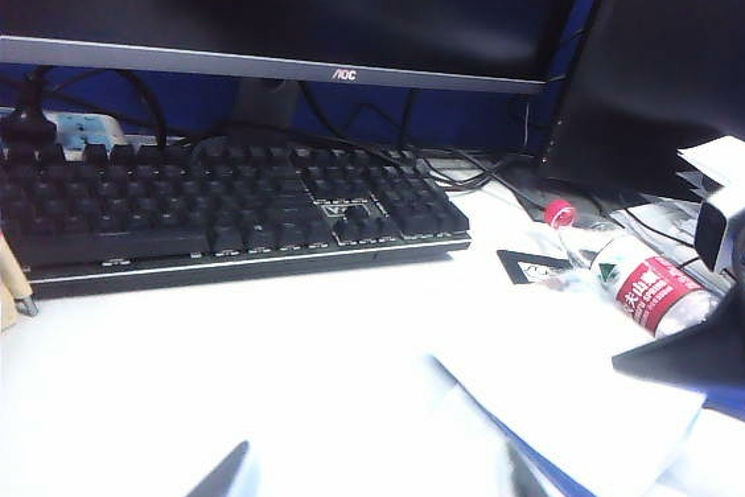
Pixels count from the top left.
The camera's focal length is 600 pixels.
| the black keyboard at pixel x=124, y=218 distance from viewpoint (cm) | 41.2 |
| the black keyboard lateral offset from jaws (cm) | 20.5 to the left |
